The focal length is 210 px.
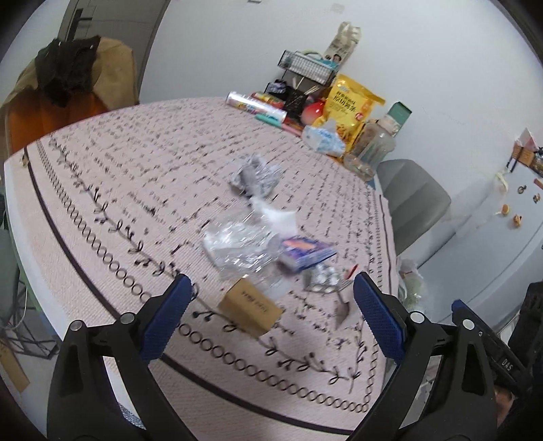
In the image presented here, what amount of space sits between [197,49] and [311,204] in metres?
1.414

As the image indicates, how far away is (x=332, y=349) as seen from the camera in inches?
7.24

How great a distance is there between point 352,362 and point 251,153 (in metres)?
0.401

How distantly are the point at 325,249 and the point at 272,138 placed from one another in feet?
1.272

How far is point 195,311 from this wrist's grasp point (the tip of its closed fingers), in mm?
86

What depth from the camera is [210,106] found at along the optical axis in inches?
21.12

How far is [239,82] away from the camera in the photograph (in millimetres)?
1060

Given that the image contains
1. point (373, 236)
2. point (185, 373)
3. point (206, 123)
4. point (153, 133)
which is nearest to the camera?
point (185, 373)

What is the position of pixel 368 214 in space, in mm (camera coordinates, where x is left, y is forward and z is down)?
(-231, 462, -8)

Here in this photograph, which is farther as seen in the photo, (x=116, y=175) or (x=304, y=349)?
(x=116, y=175)

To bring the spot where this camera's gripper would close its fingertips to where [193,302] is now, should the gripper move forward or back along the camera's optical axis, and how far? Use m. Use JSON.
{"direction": "forward", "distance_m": 0.035}

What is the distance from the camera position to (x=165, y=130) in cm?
34.4

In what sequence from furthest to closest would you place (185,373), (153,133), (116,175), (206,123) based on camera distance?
(206,123) → (153,133) → (116,175) → (185,373)

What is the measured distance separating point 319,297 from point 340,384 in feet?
0.358

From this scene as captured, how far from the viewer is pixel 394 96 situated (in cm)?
78.6

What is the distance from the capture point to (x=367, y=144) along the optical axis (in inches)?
22.86

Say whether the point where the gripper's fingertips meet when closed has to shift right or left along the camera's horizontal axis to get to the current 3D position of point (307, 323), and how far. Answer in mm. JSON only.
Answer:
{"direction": "right", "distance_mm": 38}

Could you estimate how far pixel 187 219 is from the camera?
228 millimetres

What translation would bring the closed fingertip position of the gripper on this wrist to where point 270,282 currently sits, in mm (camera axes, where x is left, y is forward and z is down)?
(0, 87, 35)

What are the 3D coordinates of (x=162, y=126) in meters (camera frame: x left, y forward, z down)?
(0.221, 0.353, -0.185)

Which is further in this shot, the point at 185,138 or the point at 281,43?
the point at 281,43

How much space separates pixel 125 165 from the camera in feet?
0.783

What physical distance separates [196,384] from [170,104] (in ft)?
1.888

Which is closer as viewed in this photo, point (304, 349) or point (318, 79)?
point (304, 349)

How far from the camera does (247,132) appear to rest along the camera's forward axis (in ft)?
1.611

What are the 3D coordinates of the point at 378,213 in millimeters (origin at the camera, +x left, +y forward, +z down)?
(-285, 502, -11)

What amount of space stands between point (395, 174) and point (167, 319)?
1.114 metres
